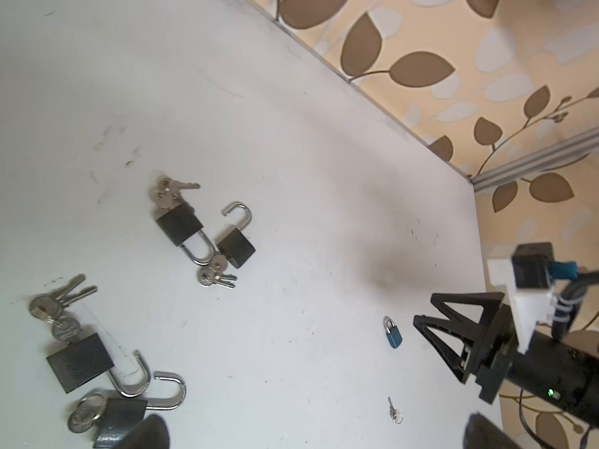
If y coordinates were measured upward from the bottom edge of the photo, which of the blue padlock near (393,334) or the black padlock near (237,249) would have the larger y? Answer: the black padlock
If this photo were turned upside down, would the blue padlock near (393,334) show up to the left or right of the black padlock near (237,249)? Answer: left
In image coordinates where y increases downward, which object has the bigger y value: the black padlock near (237,249) or the blue padlock near (393,334)? Answer: the blue padlock
Shifting the black padlock near (237,249) which way, right or left in the camera view, would widen the horizontal gap between it and the blue padlock near (393,334)? Answer: left
